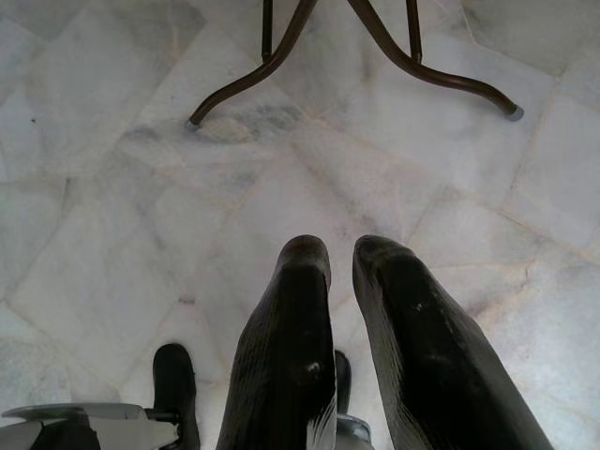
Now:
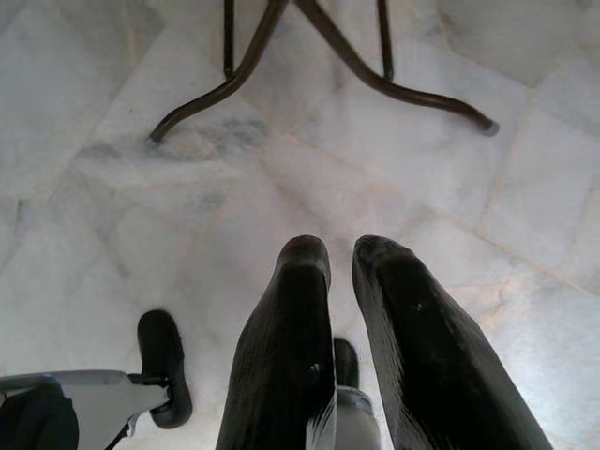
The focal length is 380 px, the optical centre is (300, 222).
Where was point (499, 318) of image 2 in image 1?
[523, 296]
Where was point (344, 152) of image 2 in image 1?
[372, 135]
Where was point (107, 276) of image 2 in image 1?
[144, 248]
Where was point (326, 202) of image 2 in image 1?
[354, 182]
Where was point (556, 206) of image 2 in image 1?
[582, 188]
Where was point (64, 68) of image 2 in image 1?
[112, 62]
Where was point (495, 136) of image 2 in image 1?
[520, 120]
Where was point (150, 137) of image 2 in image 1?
[189, 120]
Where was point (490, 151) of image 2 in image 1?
[515, 135]
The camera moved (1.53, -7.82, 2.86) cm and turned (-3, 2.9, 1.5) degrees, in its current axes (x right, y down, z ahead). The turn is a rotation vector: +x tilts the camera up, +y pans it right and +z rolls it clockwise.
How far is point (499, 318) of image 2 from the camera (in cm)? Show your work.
Match in image 1: (523, 296)
Lens distortion: small
Without the rotation = (523, 296) rotated by (3, -2.9, -1.5) degrees = (498, 268)
Shift in y = 268 - 318 = -50 px
Pixels from centre = 268 - 222 = 46 px
Depth = (focal length * move down - pixels from centre * move ahead) / shift = (380 * (-7.82) - 46 * 2.86) / (-50) = (-2971.6 - 131.56) / (-50) = -3103.16 / (-50) = 62.1 cm
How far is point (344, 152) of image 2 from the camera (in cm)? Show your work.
Match in image 1: (372, 135)
Lens distortion: small
Without the rotation = (372, 135) rotated by (3, -2.9, -1.5) degrees = (351, 113)
Shift in y = 113 - 152 = -39 px
Pixels from centre = 113 - 222 = -109 px
Depth = (focal length * move down - pixels from centre * move ahead) / shift = (380 * (-7.82) - (-109) * 2.86) / (-39) = (-2971.6 - (-311.74)) / (-39) = -2659.86 / (-39) = 68.2 cm
